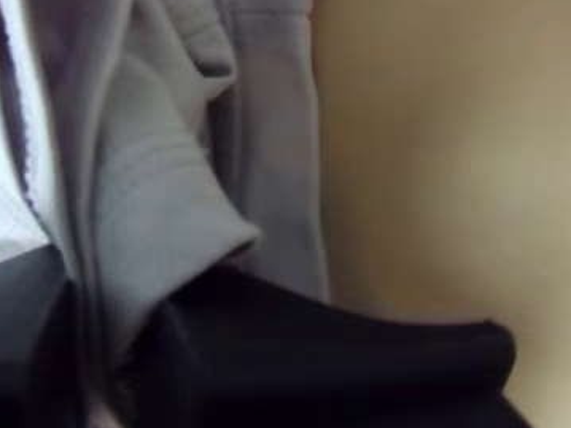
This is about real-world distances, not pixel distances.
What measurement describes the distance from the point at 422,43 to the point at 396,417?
85mm

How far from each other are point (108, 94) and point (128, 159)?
12mm

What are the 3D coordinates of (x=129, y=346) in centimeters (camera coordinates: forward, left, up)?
(7.7, 2.2, -2.0)

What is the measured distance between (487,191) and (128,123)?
75mm

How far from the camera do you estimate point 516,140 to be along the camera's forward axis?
0.353 feet

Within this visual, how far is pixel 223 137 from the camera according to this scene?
0.374 feet

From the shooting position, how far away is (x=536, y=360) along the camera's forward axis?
11.3cm

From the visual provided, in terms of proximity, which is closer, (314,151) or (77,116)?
(77,116)

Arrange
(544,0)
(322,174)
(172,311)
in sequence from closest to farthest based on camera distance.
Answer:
1. (172,311)
2. (544,0)
3. (322,174)

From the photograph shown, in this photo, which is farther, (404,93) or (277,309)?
(404,93)

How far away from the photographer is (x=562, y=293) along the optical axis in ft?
0.36

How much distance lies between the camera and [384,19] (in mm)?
113

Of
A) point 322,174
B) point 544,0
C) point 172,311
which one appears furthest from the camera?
point 322,174

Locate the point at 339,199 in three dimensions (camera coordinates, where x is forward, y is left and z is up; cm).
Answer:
(12.3, -1.2, 0.3)

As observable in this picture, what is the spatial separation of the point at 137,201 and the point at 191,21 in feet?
0.14

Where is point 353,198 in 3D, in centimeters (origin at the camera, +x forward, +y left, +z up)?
(12.3, -1.6, 0.3)

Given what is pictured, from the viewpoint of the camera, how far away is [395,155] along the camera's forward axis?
4.68 inches

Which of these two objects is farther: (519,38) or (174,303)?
(519,38)

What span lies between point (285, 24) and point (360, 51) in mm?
18

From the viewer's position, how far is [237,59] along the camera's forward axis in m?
0.11

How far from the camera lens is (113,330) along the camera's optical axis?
3.10 inches

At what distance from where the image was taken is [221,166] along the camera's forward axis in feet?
0.38
